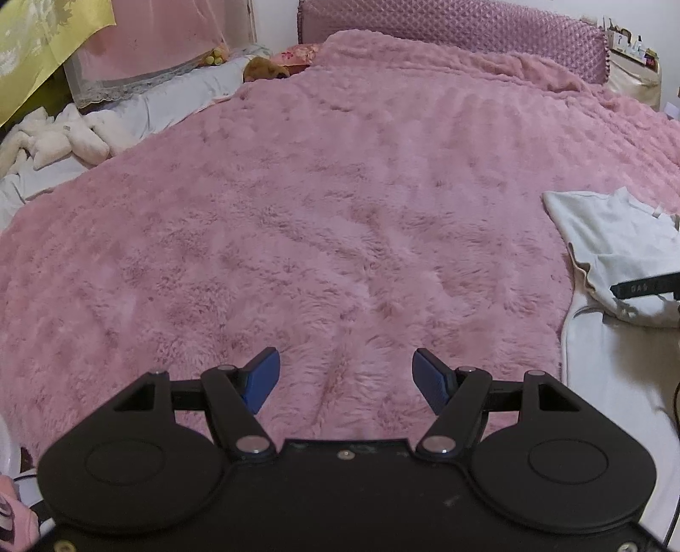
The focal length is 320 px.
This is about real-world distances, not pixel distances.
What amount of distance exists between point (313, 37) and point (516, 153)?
1.83 meters

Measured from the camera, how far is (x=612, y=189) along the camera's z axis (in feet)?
1.37

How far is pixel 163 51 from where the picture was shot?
909mm

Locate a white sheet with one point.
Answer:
[612,403]

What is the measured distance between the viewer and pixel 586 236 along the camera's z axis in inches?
13.09

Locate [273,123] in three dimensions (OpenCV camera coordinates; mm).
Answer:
(-159, -346, 637)

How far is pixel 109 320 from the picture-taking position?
27.8 centimetres

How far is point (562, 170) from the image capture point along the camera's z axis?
1.515 feet

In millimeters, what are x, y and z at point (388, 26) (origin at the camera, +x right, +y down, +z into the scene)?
(256, -1493, 1435)

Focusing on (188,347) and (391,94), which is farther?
(391,94)

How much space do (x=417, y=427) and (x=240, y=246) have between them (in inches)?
10.43

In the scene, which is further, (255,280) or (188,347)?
(255,280)

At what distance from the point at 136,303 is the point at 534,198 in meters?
0.53

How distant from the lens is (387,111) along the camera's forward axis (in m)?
0.67

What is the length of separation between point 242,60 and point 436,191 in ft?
4.61

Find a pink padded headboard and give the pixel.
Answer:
[450,21]

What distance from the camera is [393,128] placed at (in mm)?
578

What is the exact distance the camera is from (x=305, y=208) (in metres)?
0.39

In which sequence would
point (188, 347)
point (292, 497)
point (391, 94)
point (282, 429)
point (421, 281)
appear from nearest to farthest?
point (292, 497) → point (282, 429) → point (188, 347) → point (421, 281) → point (391, 94)
